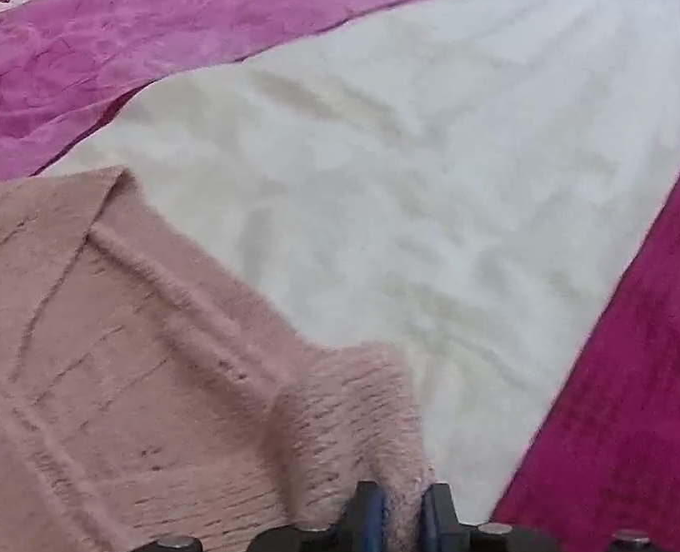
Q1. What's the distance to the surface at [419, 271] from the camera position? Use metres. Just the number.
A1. 0.236

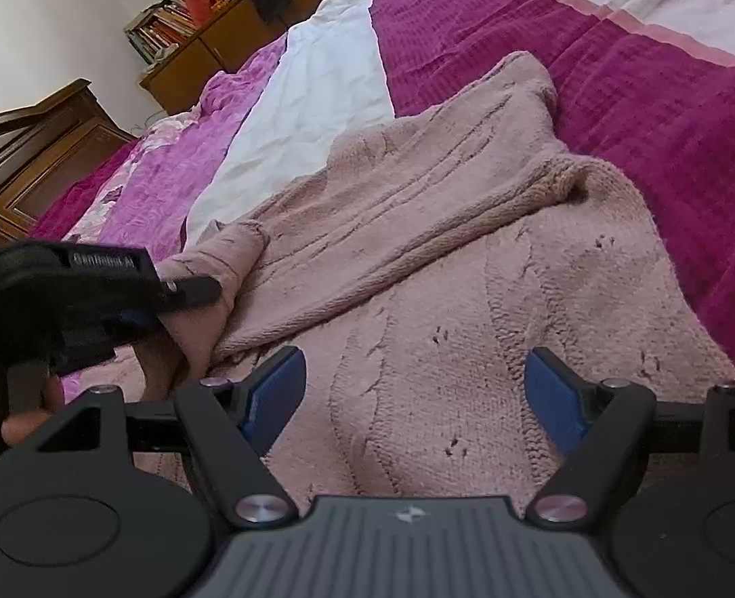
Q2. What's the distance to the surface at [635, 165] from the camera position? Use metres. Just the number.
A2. 0.173

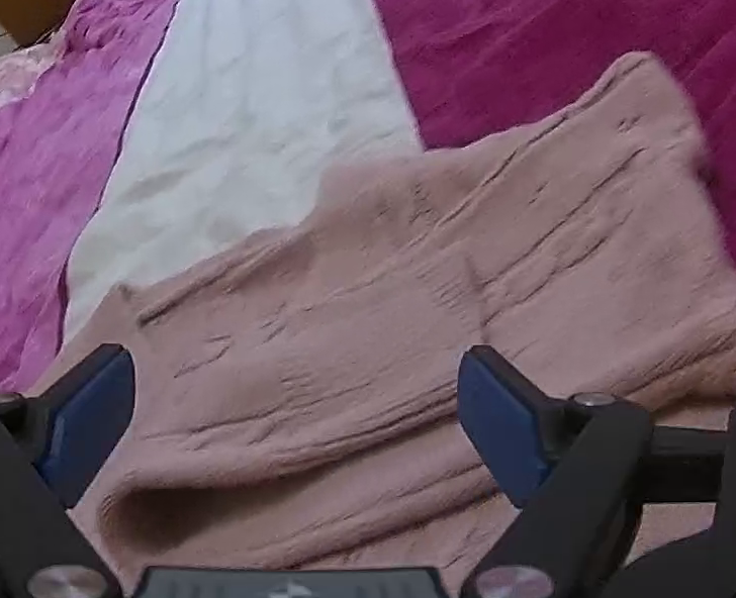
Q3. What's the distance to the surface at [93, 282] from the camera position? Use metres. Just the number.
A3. 0.507

